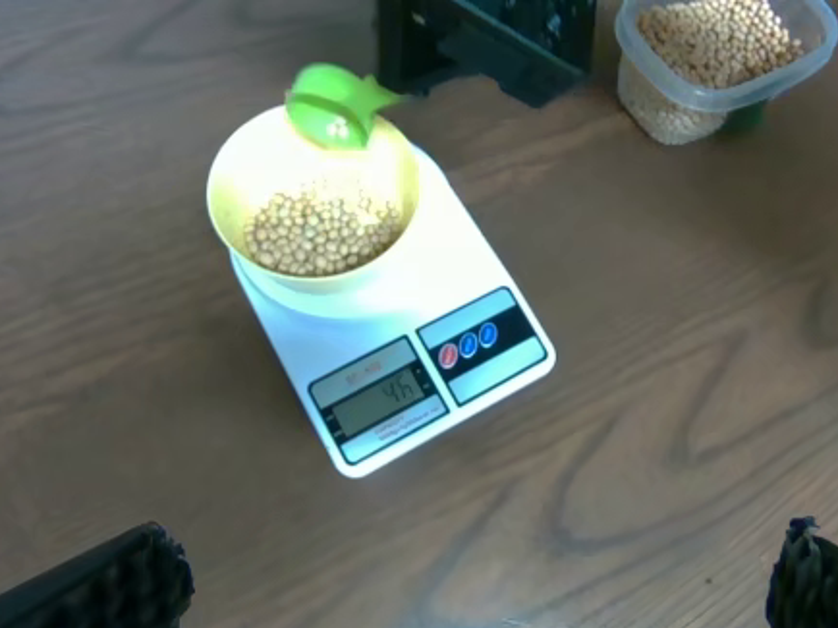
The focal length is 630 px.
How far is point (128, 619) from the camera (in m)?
0.081
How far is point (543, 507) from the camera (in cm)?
37.4
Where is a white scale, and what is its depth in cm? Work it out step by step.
Position in the image: (406, 354)
Opposite edges: (287, 372), (495, 256)
Apparent span = √((495 - 287)² + (372 - 256)²) = 238 px
True span ≈ 14.8 cm
Distance = focal length · true span / apparent span = 630 · 14.8 / 238 = 39.2 cm
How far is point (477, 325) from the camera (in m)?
0.393
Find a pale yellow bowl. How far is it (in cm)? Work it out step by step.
Position in the image: (269, 161)
Opposite edges: (206, 189), (413, 214)
Apparent span = √((413 - 206)² + (214 - 189)²) = 209 px
True span ≈ 11.6 cm
Distance = focal length · true span / apparent span = 630 · 11.6 / 209 = 35.0 cm
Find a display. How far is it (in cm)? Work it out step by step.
Position in the image: (392, 393)
Opposite edges: (338, 423), (416, 381)
Apparent span = √((416 - 338)² + (423 - 381)²) = 89 px
True span ≈ 5.2 cm
Distance = focal length · true span / apparent span = 630 · 5.2 / 89 = 36.8 cm
